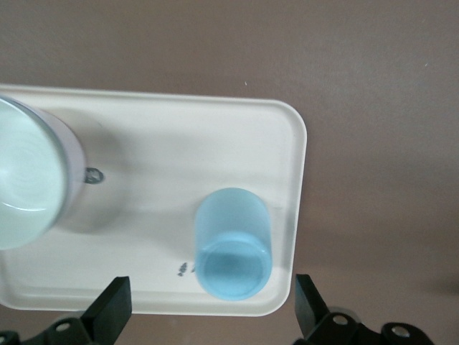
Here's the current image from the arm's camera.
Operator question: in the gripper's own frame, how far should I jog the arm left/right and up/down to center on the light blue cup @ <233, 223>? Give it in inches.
Move the gripper 0.5 in to the right and 0.8 in up.
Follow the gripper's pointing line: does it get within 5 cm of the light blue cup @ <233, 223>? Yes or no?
yes
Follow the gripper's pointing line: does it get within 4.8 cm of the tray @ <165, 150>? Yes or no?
no
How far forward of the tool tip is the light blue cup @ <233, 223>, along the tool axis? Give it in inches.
About 2.0 in, forward only.
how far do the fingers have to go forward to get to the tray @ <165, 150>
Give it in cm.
Still 10.1 cm.
